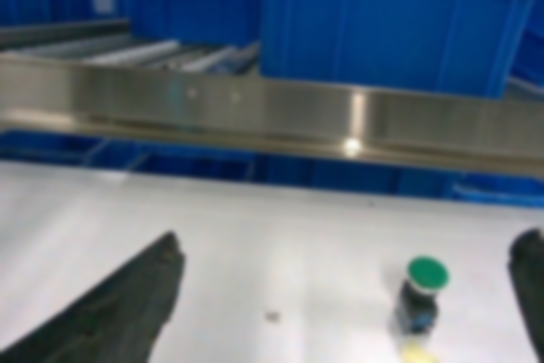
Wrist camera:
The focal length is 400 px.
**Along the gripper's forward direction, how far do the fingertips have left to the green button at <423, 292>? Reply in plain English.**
7.2 inches more.

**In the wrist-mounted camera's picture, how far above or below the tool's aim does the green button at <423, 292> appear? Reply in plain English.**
Target offset 8.8 inches down.

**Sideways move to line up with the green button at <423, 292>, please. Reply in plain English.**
Close to 3.7 inches to the right.

